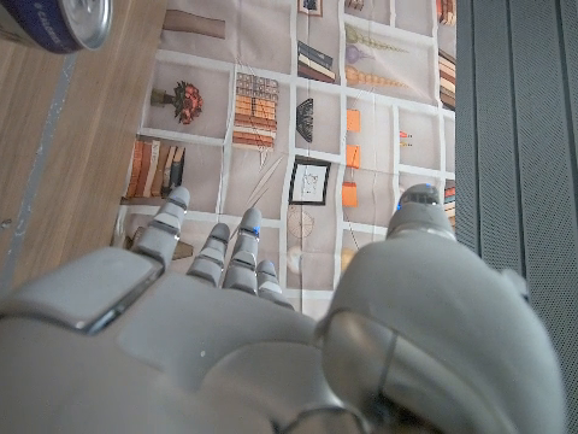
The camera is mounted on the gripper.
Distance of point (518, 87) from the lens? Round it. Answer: 141 centimetres
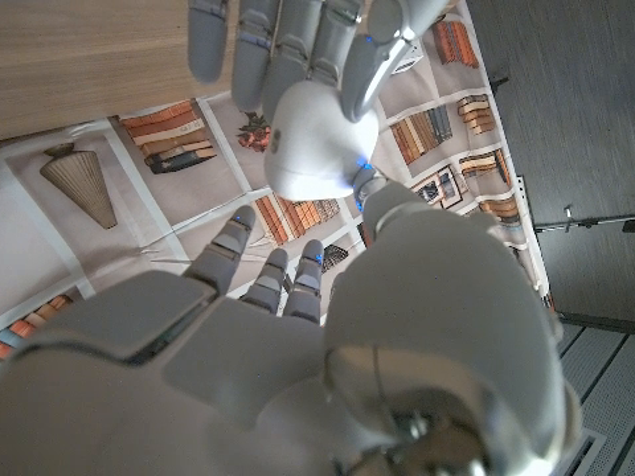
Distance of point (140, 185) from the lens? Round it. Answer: 53 centimetres
